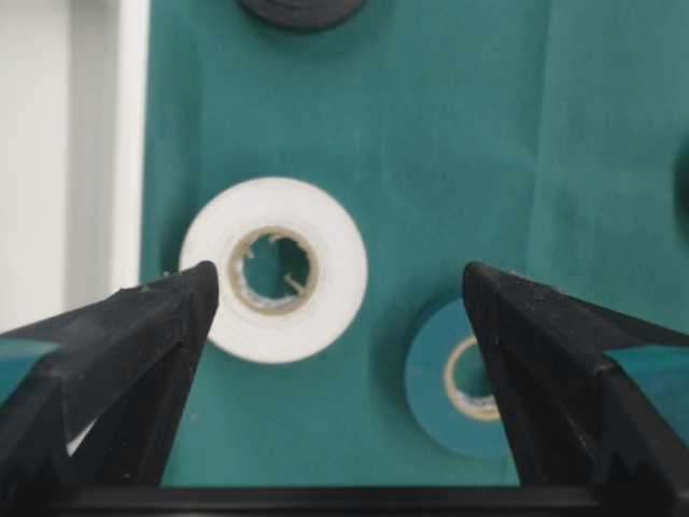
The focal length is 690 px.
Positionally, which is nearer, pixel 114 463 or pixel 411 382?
pixel 114 463

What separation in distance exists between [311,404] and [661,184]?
183 millimetres

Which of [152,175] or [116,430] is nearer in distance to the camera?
[116,430]

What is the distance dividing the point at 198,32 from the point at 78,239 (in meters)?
0.10

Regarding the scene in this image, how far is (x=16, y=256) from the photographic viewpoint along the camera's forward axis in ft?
0.97

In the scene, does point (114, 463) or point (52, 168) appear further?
point (52, 168)

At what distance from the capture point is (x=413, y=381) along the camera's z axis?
0.950 ft

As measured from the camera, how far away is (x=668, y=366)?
95 mm

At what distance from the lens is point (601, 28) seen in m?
0.29

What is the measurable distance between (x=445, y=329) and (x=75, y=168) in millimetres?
171

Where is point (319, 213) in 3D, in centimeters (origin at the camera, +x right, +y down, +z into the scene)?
(-0.6, -1.6, 28.0)

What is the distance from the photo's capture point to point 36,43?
11.28 inches

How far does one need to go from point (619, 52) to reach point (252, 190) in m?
0.17

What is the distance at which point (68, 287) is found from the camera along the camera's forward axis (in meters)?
0.30

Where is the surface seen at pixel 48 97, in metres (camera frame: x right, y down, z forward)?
(-0.121, -0.066, 0.289)

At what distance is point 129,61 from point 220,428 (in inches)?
6.34

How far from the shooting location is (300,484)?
31.2 cm

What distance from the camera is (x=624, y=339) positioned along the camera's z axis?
10.6 cm

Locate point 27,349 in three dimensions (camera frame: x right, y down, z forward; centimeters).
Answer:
(-4.5, 1.4, 10.1)

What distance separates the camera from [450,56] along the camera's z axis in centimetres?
29.3

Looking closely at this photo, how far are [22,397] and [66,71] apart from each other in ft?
0.76
